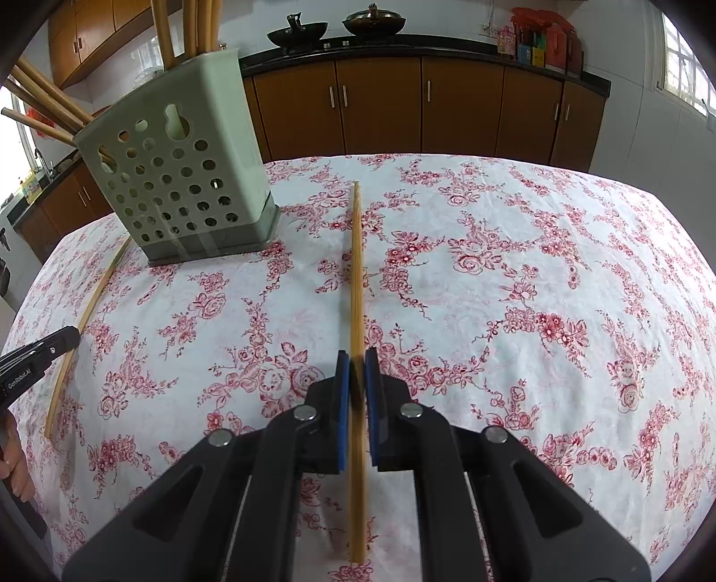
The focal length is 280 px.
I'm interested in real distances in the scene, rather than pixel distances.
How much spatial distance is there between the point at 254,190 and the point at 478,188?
0.196 metres

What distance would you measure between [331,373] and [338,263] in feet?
0.245

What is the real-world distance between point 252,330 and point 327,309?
45 millimetres

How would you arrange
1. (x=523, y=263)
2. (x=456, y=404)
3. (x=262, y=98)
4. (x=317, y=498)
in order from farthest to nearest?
(x=262, y=98) → (x=523, y=263) → (x=456, y=404) → (x=317, y=498)

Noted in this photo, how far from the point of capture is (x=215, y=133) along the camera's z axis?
0.394 ft

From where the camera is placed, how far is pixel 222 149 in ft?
0.425

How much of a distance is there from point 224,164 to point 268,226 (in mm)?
66

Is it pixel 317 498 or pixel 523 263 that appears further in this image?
pixel 523 263

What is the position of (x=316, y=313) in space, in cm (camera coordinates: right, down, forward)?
(-2.2, 1.2, 15.1)

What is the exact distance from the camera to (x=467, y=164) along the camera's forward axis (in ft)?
0.857

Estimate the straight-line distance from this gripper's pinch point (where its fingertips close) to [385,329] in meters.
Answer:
0.025

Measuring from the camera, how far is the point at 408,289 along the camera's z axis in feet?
0.513

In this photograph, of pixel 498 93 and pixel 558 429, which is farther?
pixel 498 93

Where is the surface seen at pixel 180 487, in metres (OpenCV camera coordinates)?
(-0.042, 0.046, 0.043)

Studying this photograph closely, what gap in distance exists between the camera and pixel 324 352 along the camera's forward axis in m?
0.135

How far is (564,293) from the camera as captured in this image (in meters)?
0.144

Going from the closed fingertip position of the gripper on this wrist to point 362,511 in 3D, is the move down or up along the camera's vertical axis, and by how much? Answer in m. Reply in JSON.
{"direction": "down", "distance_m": 0.051}

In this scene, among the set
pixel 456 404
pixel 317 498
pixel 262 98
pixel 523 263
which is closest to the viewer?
pixel 317 498

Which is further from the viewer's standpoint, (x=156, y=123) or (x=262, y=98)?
(x=262, y=98)

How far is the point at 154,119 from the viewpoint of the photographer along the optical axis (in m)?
0.102

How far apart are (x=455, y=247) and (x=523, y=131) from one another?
4.687 feet

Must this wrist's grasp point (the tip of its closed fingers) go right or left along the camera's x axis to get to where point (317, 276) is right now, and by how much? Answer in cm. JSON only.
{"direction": "left", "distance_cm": 2.6}

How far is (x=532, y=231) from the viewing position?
0.184 meters

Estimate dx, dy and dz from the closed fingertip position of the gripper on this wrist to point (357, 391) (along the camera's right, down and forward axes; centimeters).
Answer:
(-0.1, 0.5, -1.8)

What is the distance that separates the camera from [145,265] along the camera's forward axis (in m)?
0.200

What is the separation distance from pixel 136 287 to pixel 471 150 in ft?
4.771

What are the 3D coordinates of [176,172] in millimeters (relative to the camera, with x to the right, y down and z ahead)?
(-115, -76, 135)
